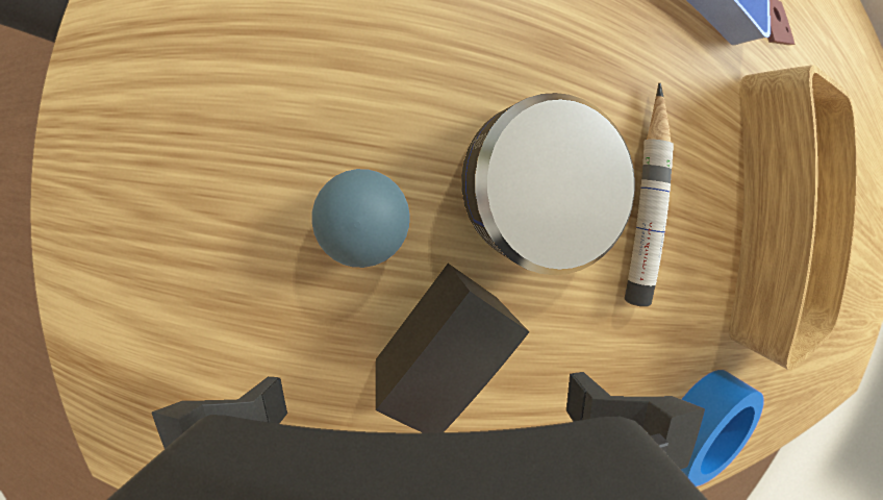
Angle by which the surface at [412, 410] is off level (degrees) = 0
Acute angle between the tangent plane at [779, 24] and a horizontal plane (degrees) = 4
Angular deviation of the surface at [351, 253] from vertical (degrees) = 54
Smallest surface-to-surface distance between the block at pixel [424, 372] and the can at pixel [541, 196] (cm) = 2.0
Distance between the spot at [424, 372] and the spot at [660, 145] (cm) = 17.8
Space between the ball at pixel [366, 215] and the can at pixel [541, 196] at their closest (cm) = 2.8
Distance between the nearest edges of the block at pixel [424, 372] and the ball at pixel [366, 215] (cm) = 2.9
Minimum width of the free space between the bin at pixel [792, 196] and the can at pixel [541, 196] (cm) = 15.8
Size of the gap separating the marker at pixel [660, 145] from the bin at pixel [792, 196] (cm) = 10.9
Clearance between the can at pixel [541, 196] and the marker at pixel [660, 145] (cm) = 2.6
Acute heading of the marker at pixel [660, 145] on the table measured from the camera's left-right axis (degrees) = 86
